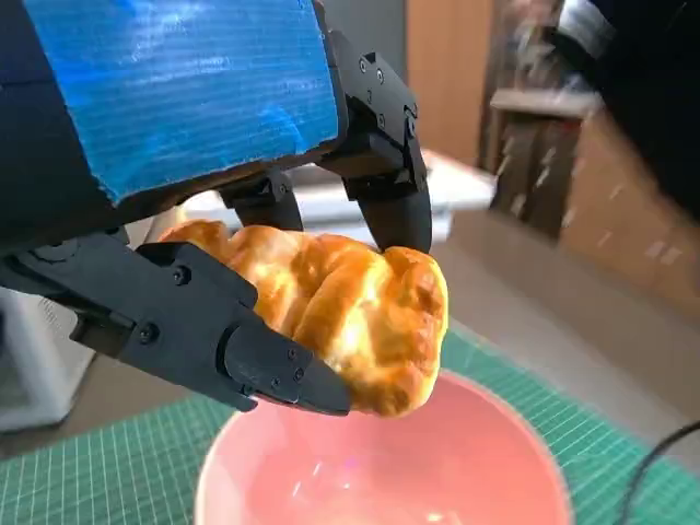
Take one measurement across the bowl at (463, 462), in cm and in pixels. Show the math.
Actual span: about 18.7 cm
Edges: (211, 448), (547, 448)
Span in the image = 547 - 211 = 336 px
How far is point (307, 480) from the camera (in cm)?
28.2
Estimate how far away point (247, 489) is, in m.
0.245
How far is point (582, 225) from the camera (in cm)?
217.7
